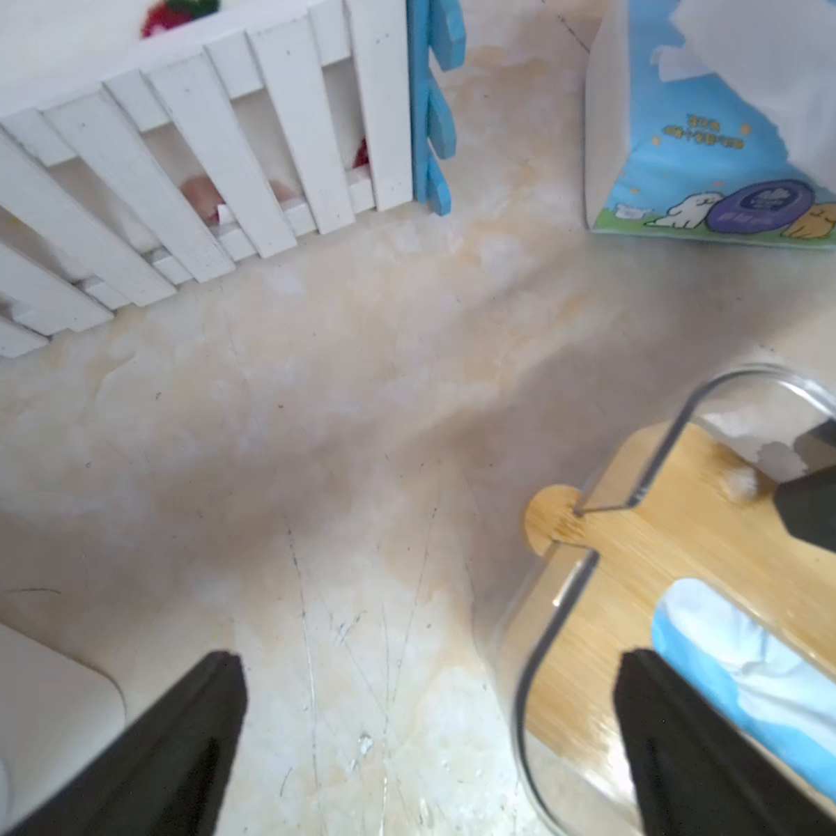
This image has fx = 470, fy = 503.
Operator: Looking down from my wrist, is the wooden slotted plate at 711,536 off to my left?
A. No
B. Yes
Robot: A
Operator: fingertips to the wooden slotted plate at 711,536, forward component along the approach axis only?
A. 5.1 centimetres
B. 7.4 centimetres
Robot: A
